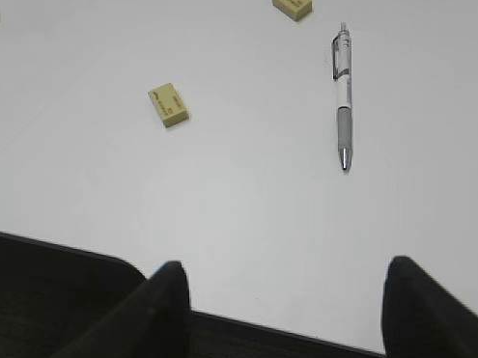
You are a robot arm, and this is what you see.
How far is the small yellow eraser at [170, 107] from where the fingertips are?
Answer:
approximately 298 mm
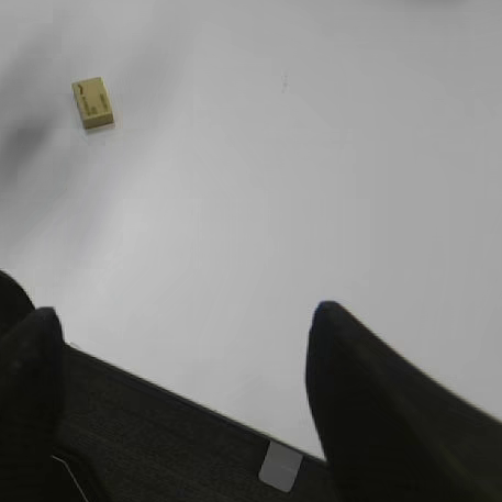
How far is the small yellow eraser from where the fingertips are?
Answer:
approximately 283 mm
